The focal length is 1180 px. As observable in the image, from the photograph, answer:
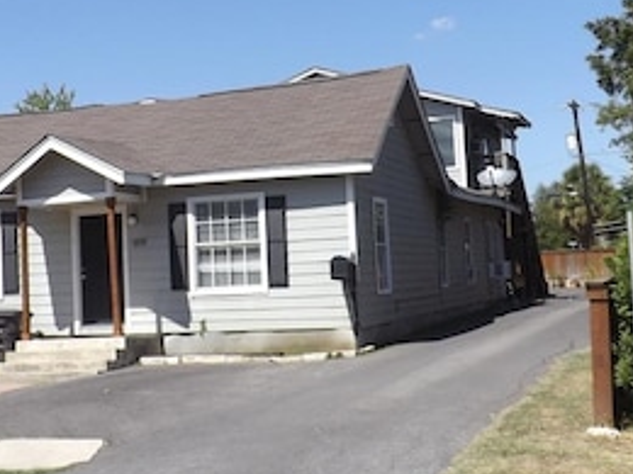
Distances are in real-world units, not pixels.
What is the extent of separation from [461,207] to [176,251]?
10566 mm

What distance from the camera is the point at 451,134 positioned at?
3052 cm

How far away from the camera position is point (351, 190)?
62.2 feet

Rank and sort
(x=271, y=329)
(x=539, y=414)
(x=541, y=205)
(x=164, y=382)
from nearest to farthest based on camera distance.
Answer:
(x=539, y=414)
(x=164, y=382)
(x=271, y=329)
(x=541, y=205)

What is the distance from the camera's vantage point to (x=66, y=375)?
17.6 meters

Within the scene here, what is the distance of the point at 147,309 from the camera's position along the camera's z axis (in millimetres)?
19602

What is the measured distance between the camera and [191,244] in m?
19.5

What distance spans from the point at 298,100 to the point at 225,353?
5.52 meters

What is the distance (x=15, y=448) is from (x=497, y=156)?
24.5m

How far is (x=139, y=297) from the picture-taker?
19.6 m

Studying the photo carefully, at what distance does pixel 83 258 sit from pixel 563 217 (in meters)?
45.7

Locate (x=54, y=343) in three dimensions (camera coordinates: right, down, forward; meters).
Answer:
(-4.19, 1.73, 18.70)

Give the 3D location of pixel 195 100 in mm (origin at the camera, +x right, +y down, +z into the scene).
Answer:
(-2398, -2724, 23486)

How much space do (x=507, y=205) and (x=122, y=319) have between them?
15.7 m

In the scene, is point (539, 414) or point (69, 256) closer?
point (539, 414)

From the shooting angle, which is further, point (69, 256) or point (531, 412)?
point (69, 256)

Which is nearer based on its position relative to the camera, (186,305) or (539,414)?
(539,414)

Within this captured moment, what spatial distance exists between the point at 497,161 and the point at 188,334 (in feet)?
54.5

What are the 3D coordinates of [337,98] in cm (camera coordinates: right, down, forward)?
(36, -255, 2194)

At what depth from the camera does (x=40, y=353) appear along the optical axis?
18.4 metres

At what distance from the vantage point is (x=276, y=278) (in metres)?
19.1

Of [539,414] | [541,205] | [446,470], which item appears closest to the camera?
[446,470]

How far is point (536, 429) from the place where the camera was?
437 inches
